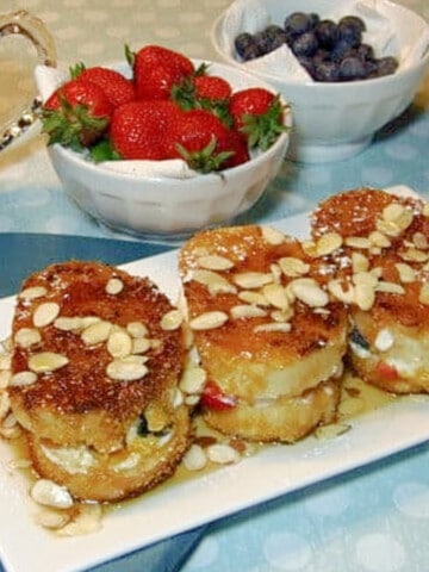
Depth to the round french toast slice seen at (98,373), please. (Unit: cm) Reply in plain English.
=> The depth of the round french toast slice seen at (98,373) is 69.5cm.
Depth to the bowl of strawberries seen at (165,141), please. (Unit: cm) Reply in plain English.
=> The depth of the bowl of strawberries seen at (165,141) is 84.3cm.
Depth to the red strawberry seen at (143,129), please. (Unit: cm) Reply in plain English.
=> The depth of the red strawberry seen at (143,129) is 84.1cm.
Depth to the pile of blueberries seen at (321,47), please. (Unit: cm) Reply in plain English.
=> The depth of the pile of blueberries seen at (321,47) is 96.7cm.
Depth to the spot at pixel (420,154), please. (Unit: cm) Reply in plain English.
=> The depth of the spot at pixel (420,154) is 96.8cm.
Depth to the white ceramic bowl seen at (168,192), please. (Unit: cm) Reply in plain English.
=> The depth of the white ceramic bowl seen at (168,192) is 82.7cm.
